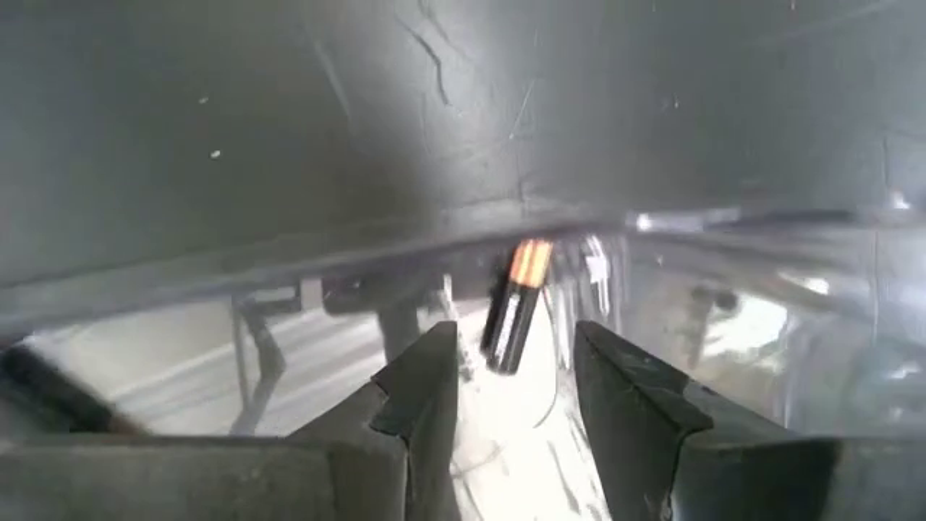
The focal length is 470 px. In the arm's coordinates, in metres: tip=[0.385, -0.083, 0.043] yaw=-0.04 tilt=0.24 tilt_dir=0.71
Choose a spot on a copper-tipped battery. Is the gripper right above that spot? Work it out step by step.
Copper-tipped battery: pixel (510, 317)
Going straight down, the gripper lands at: (477, 291)
Error right in the picture: about 0.010 m
Error up in the picture: about -0.008 m
Picture right, in the arm's axes = (cos(yaw), sin(yaw)) = (cos(-0.04), sin(-0.04)) = (0.999, -0.040)
Picture up, in the arm's axes = (-sin(yaw), cos(yaw)) = (0.040, 0.999)
Move = error right * picture right + error up * picture up = 0.010 * (0.999, -0.040) + (-0.008) * (0.040, 0.999) = (0.010, -0.008) m
Goal = tip + move = (0.385, -0.083) + (0.010, -0.008) = (0.395, -0.091) m
Distance to move = sqrt(0.010^2 + (-0.008)^2) = 0.013 m
Lined up (within 0.02 m)? 0.013 < 0.02, so yes
